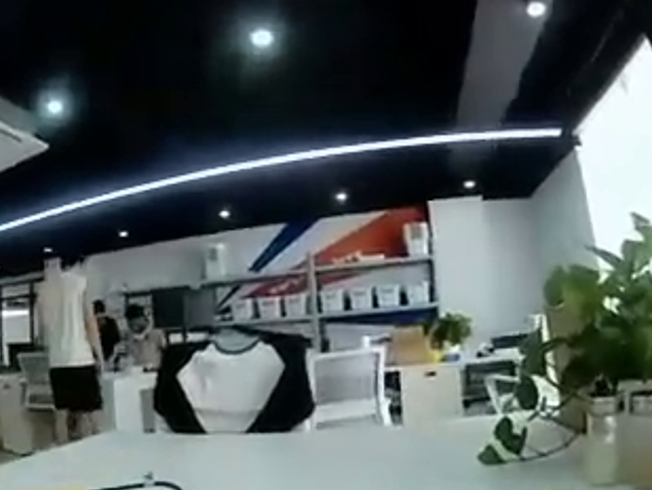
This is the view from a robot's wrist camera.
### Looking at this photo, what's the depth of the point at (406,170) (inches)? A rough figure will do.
about 194in

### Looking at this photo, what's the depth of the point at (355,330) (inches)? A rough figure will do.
about 193in

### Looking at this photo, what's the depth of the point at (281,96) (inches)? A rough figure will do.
about 136in

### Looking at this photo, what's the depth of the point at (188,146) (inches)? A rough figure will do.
about 159in

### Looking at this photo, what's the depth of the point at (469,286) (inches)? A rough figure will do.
about 188in

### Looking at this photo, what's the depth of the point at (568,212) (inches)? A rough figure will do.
about 157in

